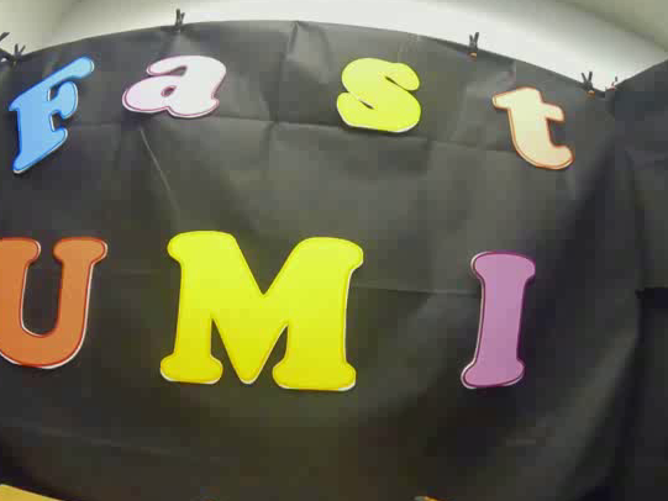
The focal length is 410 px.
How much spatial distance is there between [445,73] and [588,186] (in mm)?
508

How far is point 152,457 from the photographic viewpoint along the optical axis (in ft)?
2.079

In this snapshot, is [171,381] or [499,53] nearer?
[171,381]

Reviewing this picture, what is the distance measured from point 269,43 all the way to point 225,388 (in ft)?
3.144

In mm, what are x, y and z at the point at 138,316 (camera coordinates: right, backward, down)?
(-381, -696, 132)

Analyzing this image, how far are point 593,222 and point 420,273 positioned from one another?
0.524 m

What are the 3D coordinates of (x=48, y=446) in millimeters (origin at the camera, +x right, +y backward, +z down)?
(-633, -594, 445)

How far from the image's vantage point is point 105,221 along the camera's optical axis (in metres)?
0.728

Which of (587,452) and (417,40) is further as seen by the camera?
(417,40)

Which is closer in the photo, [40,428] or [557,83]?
[40,428]

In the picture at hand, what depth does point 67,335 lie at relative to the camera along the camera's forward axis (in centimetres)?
65.9

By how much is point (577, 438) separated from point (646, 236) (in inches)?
24.76

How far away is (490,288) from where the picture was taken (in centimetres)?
80.7

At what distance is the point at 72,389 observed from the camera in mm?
635

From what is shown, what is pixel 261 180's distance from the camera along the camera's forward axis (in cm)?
80.9

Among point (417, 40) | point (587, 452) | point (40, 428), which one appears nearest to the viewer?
point (40, 428)

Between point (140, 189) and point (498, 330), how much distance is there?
2.738ft

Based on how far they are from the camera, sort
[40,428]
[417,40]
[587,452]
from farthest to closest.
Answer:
[417,40], [587,452], [40,428]

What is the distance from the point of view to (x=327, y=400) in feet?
2.345

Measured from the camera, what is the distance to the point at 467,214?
2.799 ft

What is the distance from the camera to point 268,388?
2.311ft

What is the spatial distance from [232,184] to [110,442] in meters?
0.661

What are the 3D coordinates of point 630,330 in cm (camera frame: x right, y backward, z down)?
(78.1, -80.6, 18.5)
